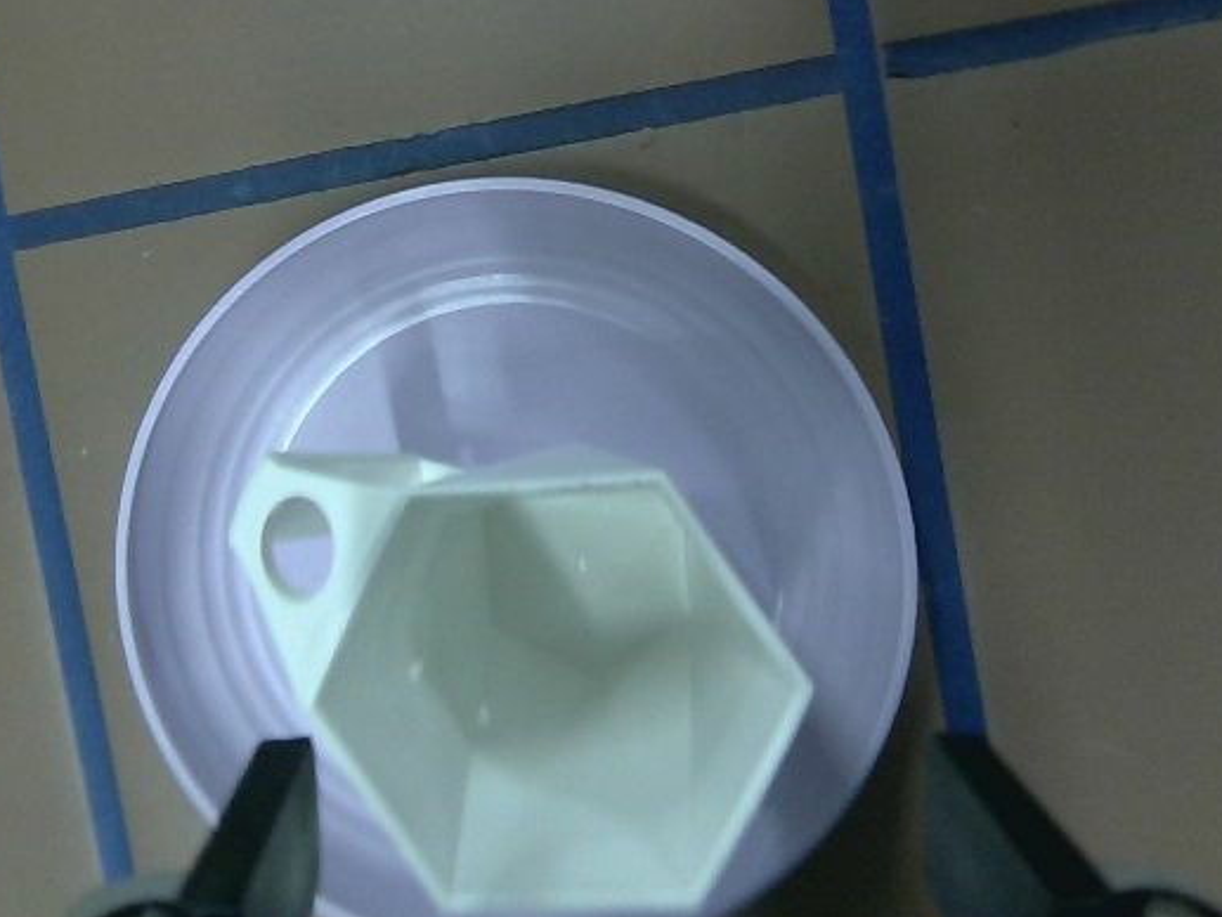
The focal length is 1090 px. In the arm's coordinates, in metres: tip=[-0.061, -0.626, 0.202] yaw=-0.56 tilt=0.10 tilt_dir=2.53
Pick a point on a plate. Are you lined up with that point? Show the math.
Plate: at (481, 322)
Going straight down, the gripper lands at: (639, 509)
Offset right in the image ~ -0.043 m
Offset up in the image ~ 0.054 m
Image right, in the arm's axes = (cos(yaw), sin(yaw)) = (cos(-0.56), sin(-0.56)) = (0.847, -0.531)
Image up, in the arm's axes = (-sin(yaw), cos(yaw)) = (0.531, 0.847)
Move = offset right * image right + offset up * image up = -0.043 * (0.847, -0.531) + 0.054 * (0.531, 0.847) = (-0.008, 0.069) m
Goal = tip + move = (-0.061, -0.626) + (-0.008, 0.069) = (-0.069, -0.557) m
Length of the move = sqrt((-0.008)**2 + 0.069**2) = 0.069 m
Lined up (within 0.02 m)? 0.069 >= 0.02, so no
